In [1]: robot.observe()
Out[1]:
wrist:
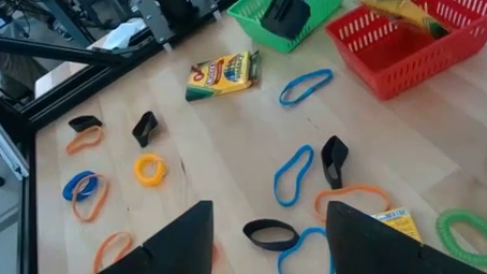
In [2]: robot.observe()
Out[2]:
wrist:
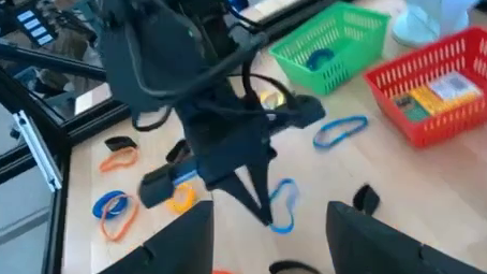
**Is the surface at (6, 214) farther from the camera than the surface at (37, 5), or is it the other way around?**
The surface at (6, 214), I'd say.

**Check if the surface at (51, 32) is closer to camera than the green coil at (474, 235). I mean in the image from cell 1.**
no

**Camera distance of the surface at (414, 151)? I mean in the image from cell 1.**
34.7 cm, roughly.

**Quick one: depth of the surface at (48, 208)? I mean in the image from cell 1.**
Maybe 50.3 cm.

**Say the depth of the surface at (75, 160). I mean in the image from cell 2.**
Estimated at 63.7 cm.

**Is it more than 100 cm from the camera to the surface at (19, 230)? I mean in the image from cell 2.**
yes

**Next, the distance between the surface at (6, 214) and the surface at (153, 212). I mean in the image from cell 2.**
I'd say 212.5 cm.

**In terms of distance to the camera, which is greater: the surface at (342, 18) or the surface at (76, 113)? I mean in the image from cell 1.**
Farther: the surface at (76, 113)

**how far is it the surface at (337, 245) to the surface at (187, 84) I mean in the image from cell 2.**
Close to 15.7 cm.

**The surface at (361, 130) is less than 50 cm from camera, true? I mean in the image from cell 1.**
yes

